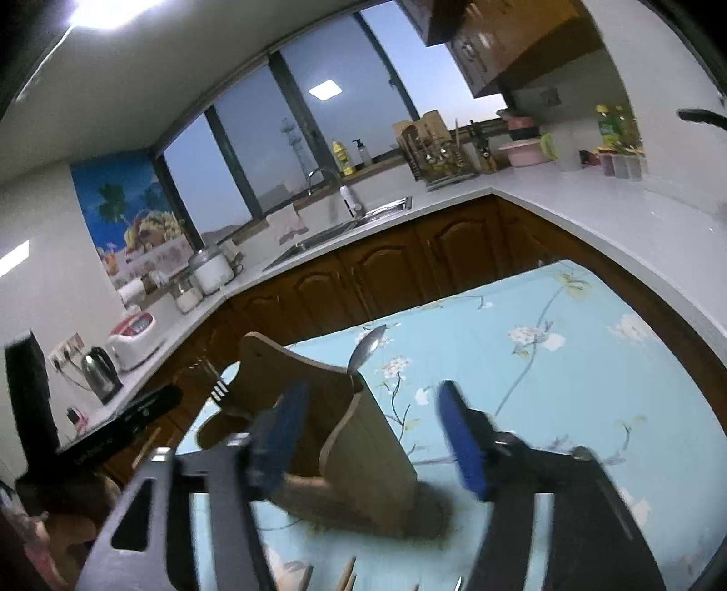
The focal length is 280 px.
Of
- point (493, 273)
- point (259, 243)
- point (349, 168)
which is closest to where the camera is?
point (493, 273)

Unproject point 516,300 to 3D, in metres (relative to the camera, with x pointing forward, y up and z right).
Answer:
(0.391, 0.018, 0.227)

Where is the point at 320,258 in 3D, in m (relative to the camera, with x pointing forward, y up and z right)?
(1.234, 0.242, -0.223)

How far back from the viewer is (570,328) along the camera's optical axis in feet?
0.95

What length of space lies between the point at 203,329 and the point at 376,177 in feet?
4.17

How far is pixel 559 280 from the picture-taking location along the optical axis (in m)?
0.38

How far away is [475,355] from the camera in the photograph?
33.6 centimetres

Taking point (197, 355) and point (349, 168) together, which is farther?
point (349, 168)

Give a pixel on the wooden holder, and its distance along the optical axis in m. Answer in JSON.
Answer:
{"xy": [358, 436], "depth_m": 0.153}

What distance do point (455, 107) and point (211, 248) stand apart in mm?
1847

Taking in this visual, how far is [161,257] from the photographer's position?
5.564ft

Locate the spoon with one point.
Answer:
(370,346)

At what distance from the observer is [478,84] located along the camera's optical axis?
104.8cm

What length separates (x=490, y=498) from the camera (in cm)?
5.9

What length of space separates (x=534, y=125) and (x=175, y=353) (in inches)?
81.12

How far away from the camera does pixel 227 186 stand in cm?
181.8

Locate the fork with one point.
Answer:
(220, 390)

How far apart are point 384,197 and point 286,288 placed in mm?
779

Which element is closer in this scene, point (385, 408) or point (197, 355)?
point (385, 408)

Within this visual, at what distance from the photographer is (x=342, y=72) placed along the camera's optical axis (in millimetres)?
1349
